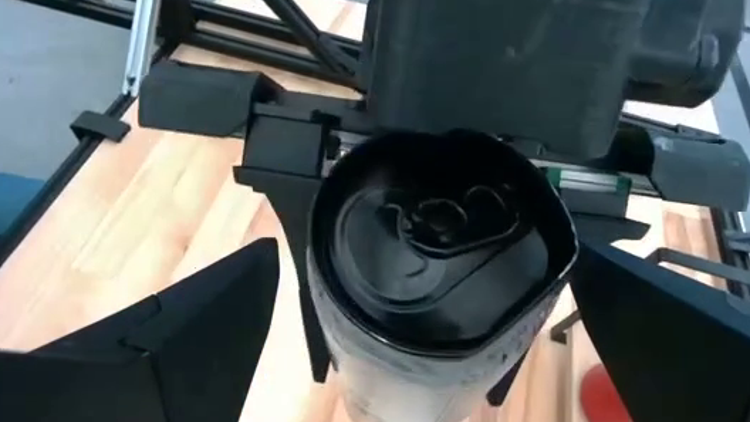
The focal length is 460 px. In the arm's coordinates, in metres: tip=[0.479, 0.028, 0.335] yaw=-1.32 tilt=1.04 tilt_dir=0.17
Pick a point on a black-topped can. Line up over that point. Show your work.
Black-topped can: pixel (441, 252)
Going straight down, the gripper lands at: (430, 252)
Error right in the image ≈ 0.001 m
Error up in the image ≈ -0.002 m
Image right, in the arm's axes = (cos(yaw), sin(yaw)) = (cos(-1.32), sin(-1.32)) = (0.248, -0.969)
Image up, in the arm's axes = (-sin(yaw), cos(yaw)) = (0.969, 0.248)
Move = error right × image right + error up × image up = 0.001 × (0.248, -0.969) + (-0.002) × (0.969, 0.248) = (-0.002, -0.001) m
Target = tip + move = (0.479, 0.028) + (-0.002, -0.001) = (0.477, 0.027) m
Length of the move = √((-0.002)² + (-0.001)²) = 0.002 m
Lined up to begin with (within 0.02 m)? 0.002 < 0.02, so yes
